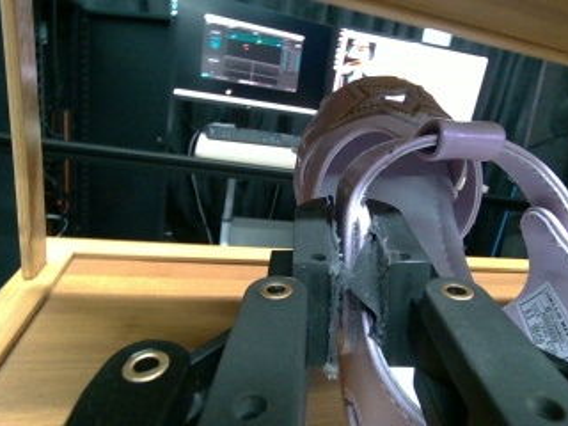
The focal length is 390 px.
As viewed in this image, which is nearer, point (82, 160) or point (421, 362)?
point (421, 362)

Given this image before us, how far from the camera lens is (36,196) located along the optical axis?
0.207 metres

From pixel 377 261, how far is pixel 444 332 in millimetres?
28

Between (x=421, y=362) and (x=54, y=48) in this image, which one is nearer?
(x=421, y=362)

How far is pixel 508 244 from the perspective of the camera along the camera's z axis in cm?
141.4

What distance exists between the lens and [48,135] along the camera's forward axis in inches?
65.18

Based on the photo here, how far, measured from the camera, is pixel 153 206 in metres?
1.604

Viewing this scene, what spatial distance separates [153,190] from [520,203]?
1344mm

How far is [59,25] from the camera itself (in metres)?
1.541

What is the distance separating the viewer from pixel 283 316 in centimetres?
6.7

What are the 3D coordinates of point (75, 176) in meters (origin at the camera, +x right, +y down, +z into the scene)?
(-0.898, -0.157, 1.729)

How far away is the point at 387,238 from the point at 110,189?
180.2cm

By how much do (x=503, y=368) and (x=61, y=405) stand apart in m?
0.151

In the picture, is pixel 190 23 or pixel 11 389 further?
pixel 190 23

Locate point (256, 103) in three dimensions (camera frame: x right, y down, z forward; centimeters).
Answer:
(-10.5, -42.6, 151.7)

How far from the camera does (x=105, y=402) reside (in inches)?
2.10

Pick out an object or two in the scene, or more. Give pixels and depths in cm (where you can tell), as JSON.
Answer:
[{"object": "shelf board", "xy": [114, 300], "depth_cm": 20.9}, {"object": "sandal", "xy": [432, 167]}]

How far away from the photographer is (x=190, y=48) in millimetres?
1378
